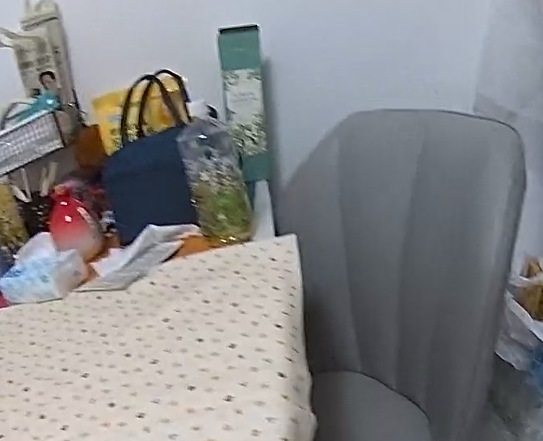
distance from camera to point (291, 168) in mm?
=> Roughly 1201 millimetres.
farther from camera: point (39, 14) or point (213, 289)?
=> Point (39, 14).
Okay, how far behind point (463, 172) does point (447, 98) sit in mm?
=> Roughly 501 millimetres.
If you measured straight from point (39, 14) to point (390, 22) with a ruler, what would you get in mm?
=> Roughly 813 millimetres.
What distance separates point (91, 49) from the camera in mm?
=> Roughly 1099 millimetres.
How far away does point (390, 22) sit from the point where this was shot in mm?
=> Roughly 1085 millimetres.
